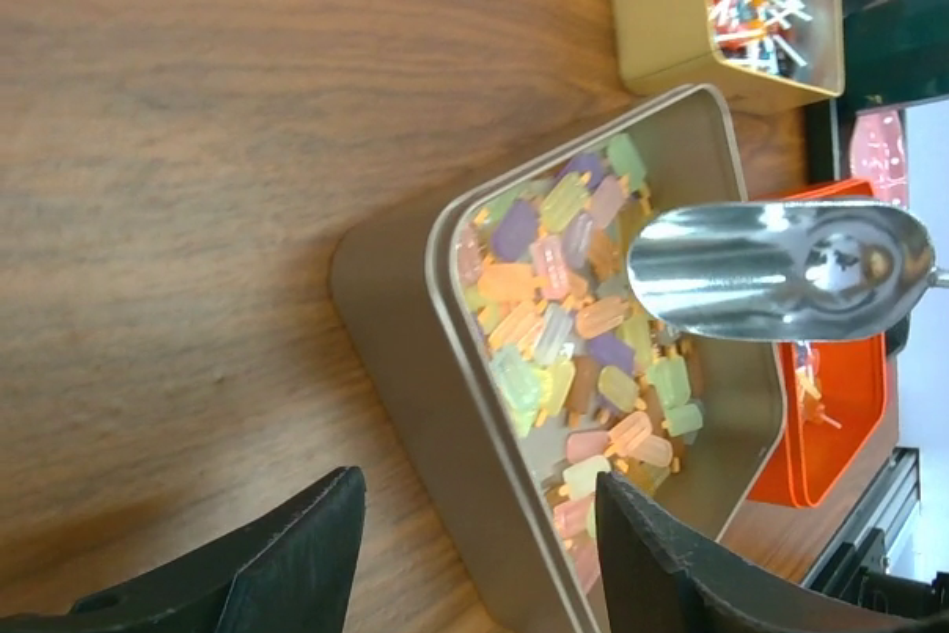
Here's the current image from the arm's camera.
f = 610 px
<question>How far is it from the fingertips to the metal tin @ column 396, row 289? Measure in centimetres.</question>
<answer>6.2 centimeters.</answer>
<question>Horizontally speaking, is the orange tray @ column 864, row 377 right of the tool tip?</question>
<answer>Yes.</answer>
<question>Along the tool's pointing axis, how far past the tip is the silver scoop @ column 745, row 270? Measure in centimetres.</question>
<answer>11.7 centimeters.</answer>
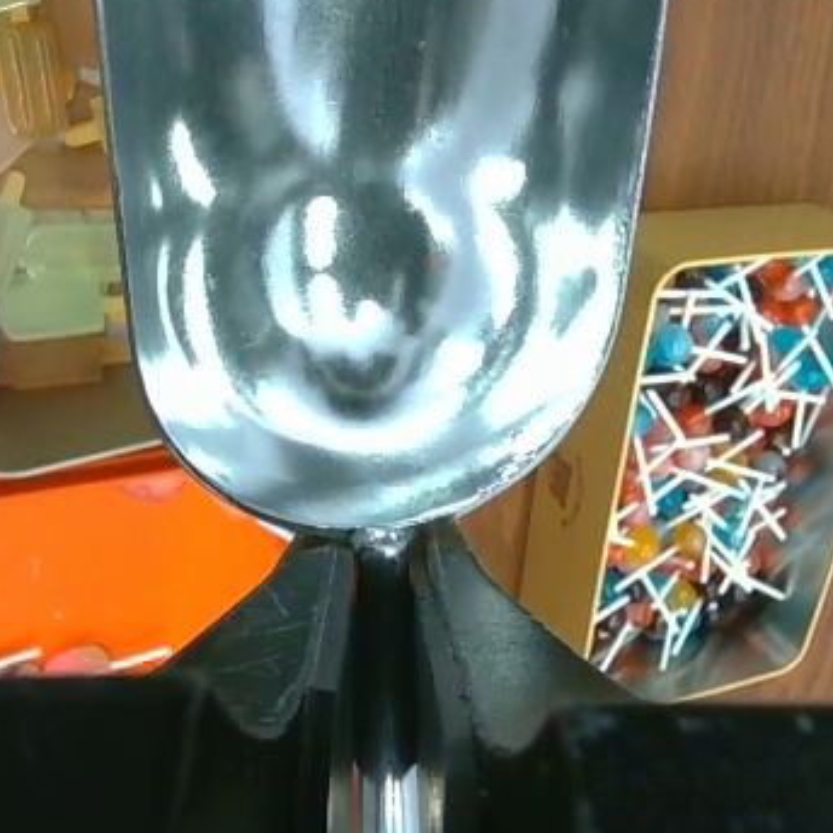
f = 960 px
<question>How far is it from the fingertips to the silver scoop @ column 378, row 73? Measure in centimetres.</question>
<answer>7.4 centimeters.</answer>
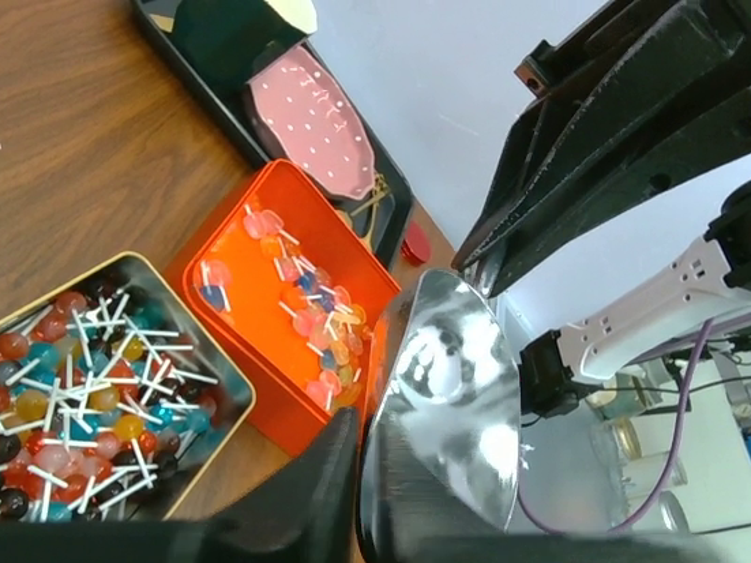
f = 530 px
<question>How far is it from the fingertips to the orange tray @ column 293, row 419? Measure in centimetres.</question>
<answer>23.1 centimeters.</answer>
